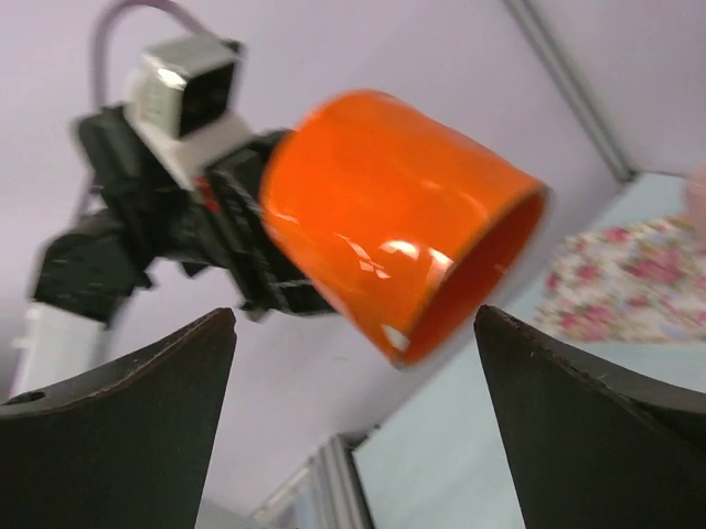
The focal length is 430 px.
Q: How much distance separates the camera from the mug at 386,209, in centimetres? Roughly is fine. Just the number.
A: 14
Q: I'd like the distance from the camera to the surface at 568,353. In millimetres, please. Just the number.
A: 98
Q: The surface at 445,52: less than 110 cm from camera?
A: yes
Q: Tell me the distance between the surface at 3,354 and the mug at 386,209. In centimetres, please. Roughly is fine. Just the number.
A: 78
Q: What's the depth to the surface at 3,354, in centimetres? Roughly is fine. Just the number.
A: 66
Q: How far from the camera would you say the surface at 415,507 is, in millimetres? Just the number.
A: 606
